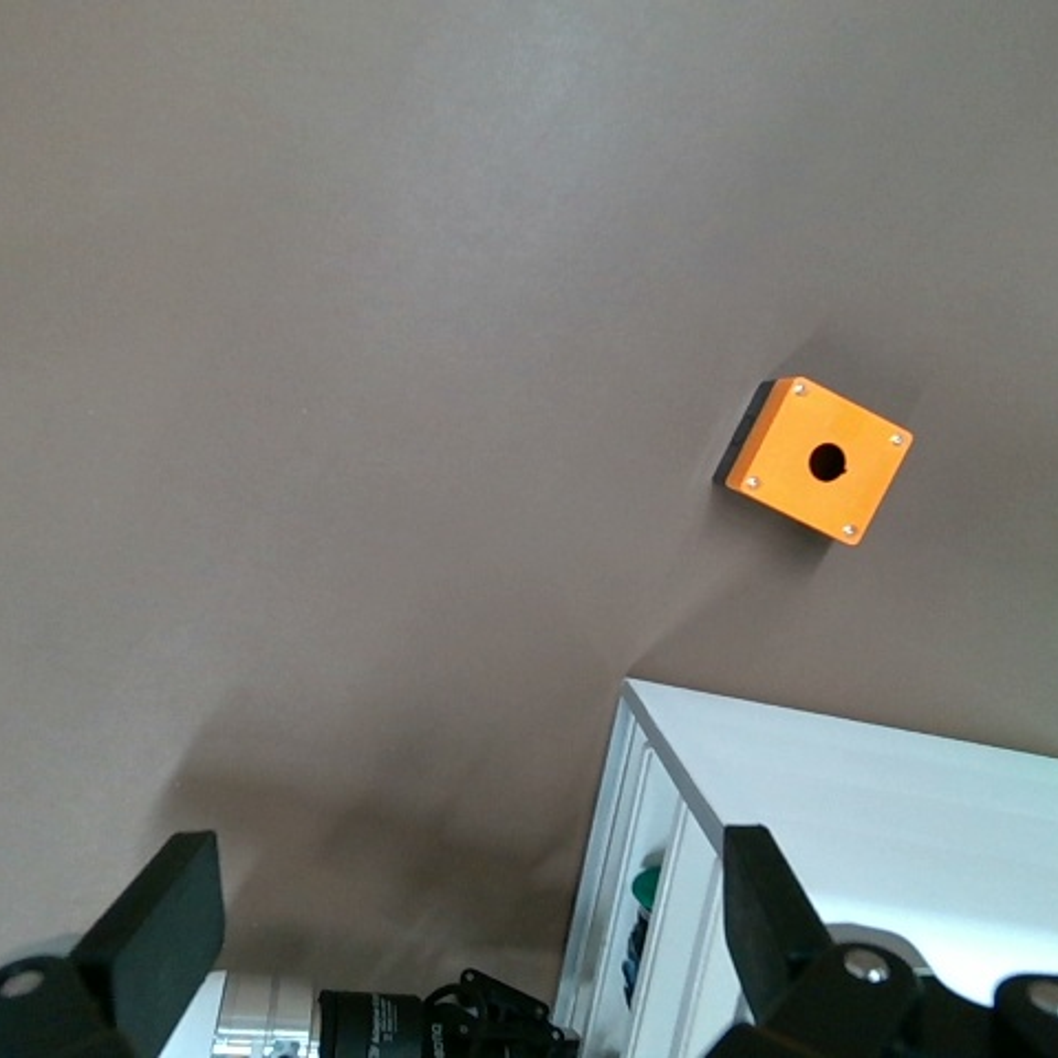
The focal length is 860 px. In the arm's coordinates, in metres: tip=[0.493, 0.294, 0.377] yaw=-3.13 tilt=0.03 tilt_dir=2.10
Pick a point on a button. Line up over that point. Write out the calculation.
Button: at (646, 884)
Going straight down, the gripper lands at: (495, 542)
Error right in the picture: about 0.077 m
Error up in the picture: about -0.160 m
Picture right, in the arm's axes = (cos(yaw), sin(yaw)) = (cos(-3.13), sin(-3.13)) = (-1.000, -0.012)
Picture up, in the arm's axes = (-sin(yaw), cos(yaw)) = (0.012, -1.000)
Move = error right * picture right + error up * picture up = 0.077 * (-1.000, -0.012) + (-0.160) * (0.012, -1.000) = (-0.079, 0.159) m
Goal = tip + move = (0.493, 0.294) + (-0.079, 0.159) = (0.414, 0.453) m
Length of the move = sqrt((-0.079)^2 + 0.159^2) = 0.178 m
Lined up before the move (within 0.02 m)? 0.178 >= 0.02, so no
